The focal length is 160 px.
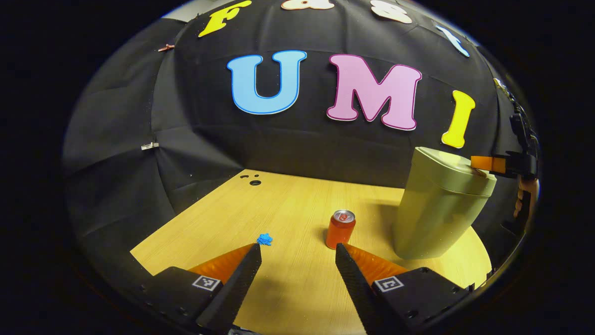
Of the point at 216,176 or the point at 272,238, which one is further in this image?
the point at 216,176

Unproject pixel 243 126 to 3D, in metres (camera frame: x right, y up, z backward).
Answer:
(-0.248, 0.215, -0.687)

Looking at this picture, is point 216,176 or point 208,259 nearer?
point 208,259

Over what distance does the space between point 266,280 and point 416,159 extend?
462 mm

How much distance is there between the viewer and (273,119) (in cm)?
64.3

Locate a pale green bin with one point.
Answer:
(438, 210)

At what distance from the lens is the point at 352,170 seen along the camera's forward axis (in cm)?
67.1

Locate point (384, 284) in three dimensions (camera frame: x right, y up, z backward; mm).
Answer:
(51, -75, -58)

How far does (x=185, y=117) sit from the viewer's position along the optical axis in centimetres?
66.0

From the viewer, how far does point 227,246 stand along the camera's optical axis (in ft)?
1.107

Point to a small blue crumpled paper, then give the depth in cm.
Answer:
(264, 239), 36.9 cm

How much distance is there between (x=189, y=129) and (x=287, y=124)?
21.09 inches

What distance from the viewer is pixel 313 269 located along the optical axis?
289mm

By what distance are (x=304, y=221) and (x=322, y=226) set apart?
0.058 meters

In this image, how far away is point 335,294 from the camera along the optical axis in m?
0.217

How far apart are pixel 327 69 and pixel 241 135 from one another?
19.85 inches

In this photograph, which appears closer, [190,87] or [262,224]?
[262,224]

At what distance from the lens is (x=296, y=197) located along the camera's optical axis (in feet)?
1.992

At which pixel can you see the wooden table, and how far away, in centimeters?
(296,200), 58.7 centimeters

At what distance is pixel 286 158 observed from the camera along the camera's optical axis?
28.70 inches

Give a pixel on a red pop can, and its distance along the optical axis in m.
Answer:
(340,229), 0.322 m
